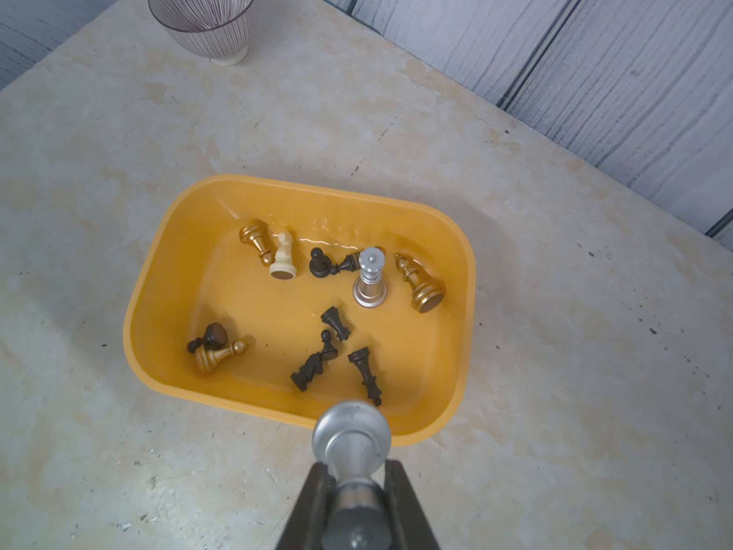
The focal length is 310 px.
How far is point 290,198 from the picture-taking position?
0.27 m

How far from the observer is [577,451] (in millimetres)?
248

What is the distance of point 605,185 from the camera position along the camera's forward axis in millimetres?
325

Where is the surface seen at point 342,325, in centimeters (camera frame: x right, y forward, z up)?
(-2.1, 27.0, -4.2)

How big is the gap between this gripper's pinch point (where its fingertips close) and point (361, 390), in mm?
171

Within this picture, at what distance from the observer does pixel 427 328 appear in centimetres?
27.6

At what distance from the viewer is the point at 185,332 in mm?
262

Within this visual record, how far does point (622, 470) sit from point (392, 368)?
19.4 centimetres

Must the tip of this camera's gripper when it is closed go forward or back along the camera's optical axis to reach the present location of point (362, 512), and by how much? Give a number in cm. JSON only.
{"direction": "back", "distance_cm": 2.4}

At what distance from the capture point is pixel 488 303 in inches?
11.27

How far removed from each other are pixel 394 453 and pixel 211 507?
152mm

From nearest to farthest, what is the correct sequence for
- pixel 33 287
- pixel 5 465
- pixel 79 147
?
pixel 5 465, pixel 33 287, pixel 79 147

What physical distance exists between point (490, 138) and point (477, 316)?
18.6cm

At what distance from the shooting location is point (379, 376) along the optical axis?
26.4cm

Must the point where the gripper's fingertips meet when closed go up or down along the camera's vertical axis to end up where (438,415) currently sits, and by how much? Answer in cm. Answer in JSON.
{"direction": "down", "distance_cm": 3.2}

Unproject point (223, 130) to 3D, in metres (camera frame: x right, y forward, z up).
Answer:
(-0.162, 0.348, 0.150)

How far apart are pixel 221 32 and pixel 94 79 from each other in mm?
188

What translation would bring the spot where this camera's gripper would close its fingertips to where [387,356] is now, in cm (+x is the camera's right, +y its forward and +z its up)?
(2.0, 17.6, -1.3)

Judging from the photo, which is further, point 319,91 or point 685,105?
point 319,91

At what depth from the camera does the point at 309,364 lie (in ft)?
0.86

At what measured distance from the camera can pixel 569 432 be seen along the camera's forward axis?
252mm

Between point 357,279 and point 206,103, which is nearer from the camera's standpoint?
point 357,279

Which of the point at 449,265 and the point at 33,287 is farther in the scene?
the point at 33,287

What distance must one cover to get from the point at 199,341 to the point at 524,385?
0.28 metres

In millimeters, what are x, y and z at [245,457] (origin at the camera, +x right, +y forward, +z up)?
(-101, 248, -141)

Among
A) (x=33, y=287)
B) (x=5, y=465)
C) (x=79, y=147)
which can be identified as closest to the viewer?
(x=5, y=465)

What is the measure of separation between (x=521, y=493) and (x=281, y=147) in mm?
374
